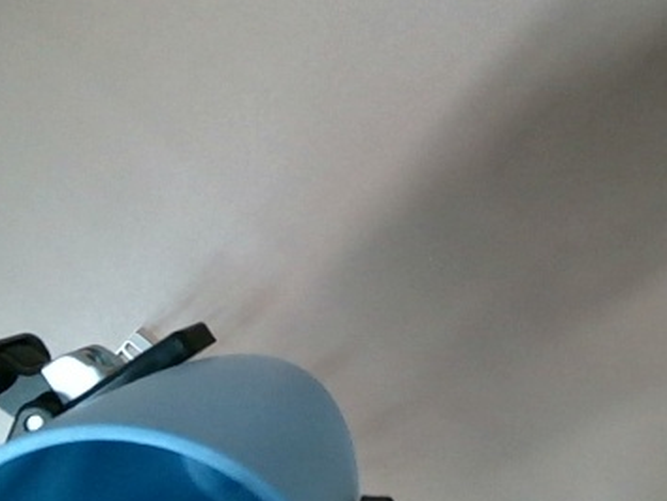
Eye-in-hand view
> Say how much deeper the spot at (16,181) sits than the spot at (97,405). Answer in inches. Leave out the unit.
23.2
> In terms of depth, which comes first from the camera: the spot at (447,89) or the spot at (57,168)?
spot at (447,89)
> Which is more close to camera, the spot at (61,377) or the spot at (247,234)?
spot at (61,377)
